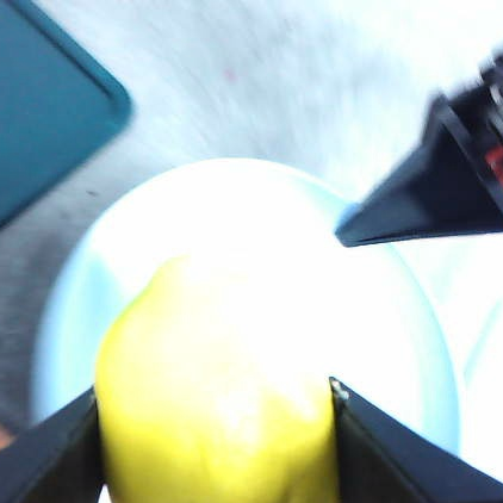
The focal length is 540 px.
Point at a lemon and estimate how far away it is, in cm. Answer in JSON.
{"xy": [213, 393], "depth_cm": 9.9}
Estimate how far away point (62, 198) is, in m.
0.35
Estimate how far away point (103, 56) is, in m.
0.40
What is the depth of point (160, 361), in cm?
10.3
